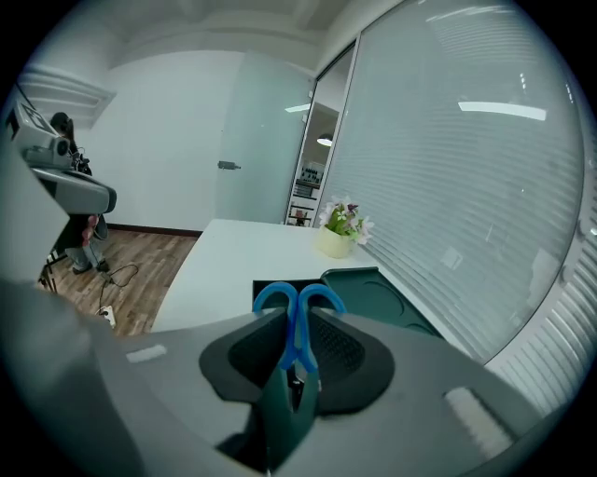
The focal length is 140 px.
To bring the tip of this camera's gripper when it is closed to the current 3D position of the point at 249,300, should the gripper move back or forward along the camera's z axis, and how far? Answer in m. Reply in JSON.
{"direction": "forward", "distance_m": 0.136}

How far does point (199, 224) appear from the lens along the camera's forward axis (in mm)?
1620

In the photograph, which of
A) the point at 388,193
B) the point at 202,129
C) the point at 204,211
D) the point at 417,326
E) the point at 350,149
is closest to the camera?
the point at 417,326

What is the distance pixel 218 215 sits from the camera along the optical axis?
1.594 m

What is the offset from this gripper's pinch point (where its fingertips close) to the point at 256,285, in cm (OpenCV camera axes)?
(-5.8, 1.9, 9.4)

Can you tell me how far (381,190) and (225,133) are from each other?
1626 millimetres

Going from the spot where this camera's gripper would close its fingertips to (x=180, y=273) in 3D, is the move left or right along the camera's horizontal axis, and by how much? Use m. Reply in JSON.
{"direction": "left", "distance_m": 0.248}

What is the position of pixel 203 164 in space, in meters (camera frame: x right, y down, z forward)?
(-1.102, -0.846, 1.332)

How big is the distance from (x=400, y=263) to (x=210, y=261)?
0.595m

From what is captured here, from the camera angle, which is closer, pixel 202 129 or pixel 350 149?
pixel 350 149

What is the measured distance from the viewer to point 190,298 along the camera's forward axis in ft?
0.672

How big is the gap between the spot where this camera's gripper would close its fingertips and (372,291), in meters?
0.195

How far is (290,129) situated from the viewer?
4.906 feet

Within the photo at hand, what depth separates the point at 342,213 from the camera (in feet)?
1.305

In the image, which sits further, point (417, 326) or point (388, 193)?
point (388, 193)

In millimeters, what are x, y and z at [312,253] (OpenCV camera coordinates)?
(44, 53, 456)

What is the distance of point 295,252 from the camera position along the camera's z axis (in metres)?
0.438

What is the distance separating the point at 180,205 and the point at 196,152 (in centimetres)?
68.2

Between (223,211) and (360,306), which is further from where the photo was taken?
(223,211)

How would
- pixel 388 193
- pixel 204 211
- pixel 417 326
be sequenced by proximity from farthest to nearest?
pixel 204 211
pixel 388 193
pixel 417 326

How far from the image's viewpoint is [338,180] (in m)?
0.829

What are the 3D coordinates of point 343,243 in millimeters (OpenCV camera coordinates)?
(143, 19, 445)

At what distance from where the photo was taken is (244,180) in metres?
1.546

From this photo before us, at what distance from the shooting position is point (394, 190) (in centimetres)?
47.5

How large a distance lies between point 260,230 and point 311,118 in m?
1.910

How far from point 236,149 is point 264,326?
5.828ft

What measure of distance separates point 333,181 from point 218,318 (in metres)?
0.922
